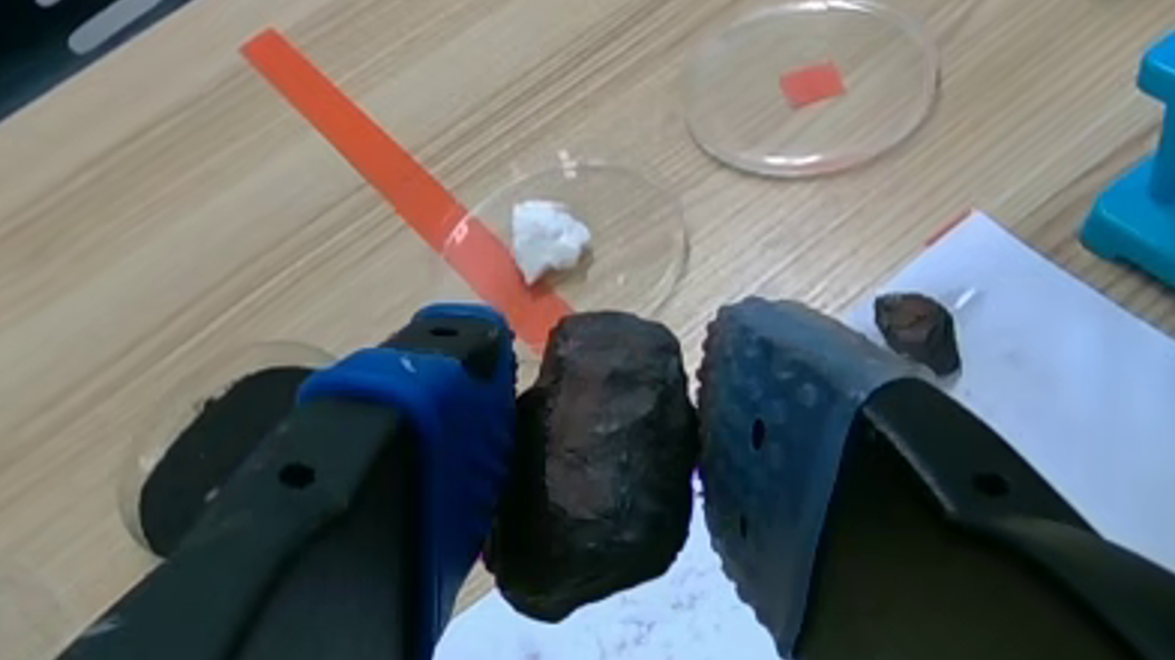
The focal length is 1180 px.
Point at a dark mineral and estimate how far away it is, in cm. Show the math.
Location: (594, 517)
Edges: (571, 611), (636, 318)
Size in pixels = sqrt((636 - 571)^2 + (611 - 318)^2) = 300 px
True size: about 3.6 cm
Depth = focal length * true size / size in pixels = 1180 * 3.6 / 300 = 14.2 cm
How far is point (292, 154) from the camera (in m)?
0.494
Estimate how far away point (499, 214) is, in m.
0.436
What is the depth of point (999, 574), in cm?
9.0
